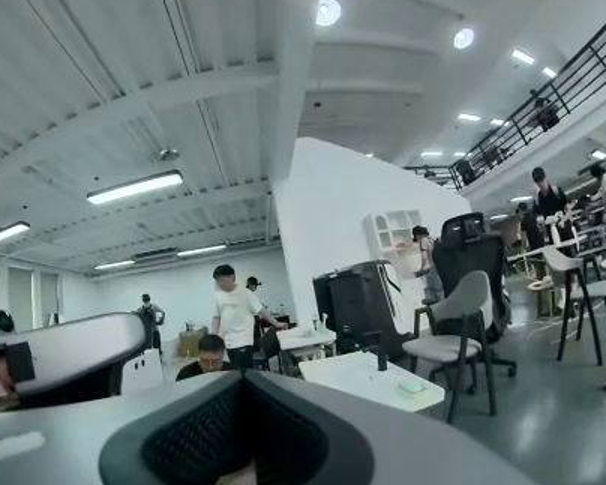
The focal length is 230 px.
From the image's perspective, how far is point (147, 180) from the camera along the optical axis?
2.15 meters

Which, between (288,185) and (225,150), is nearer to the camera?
(225,150)

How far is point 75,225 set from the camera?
2.39m

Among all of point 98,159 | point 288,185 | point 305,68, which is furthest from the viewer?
point 288,185

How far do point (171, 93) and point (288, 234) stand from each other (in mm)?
2049

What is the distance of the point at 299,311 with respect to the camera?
2.63m

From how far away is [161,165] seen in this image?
6.970 ft

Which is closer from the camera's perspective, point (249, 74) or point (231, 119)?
point (249, 74)

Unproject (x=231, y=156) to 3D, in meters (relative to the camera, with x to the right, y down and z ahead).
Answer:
(-0.772, -0.986, 2.405)

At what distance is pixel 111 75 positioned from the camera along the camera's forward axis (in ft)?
3.50

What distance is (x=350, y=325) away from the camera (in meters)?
2.42

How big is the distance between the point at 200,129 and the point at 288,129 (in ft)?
2.76

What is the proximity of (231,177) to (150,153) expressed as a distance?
1061 mm

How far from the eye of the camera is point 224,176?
2.69 meters

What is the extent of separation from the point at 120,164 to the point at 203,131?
0.99m

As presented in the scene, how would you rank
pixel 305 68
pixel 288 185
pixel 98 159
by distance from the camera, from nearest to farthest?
1. pixel 305 68
2. pixel 98 159
3. pixel 288 185

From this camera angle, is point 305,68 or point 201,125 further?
point 201,125

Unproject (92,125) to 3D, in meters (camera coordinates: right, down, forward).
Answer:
(-1.727, -1.081, 1.301)

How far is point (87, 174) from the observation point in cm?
174.3

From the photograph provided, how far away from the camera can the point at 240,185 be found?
116.78 inches

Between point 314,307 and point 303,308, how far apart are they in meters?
0.14

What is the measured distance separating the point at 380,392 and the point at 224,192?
284.9 centimetres

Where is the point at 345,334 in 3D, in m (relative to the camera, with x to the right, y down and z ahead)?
(0.504, 1.007, 2.455)
